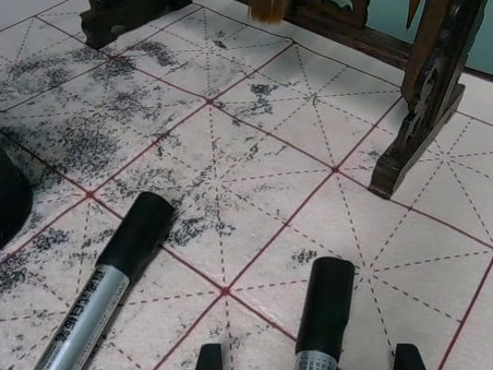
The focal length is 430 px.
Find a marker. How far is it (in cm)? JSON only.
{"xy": [144, 227], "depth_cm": 20.8}
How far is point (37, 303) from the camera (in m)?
0.20
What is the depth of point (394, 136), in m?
0.27
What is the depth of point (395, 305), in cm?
20.2
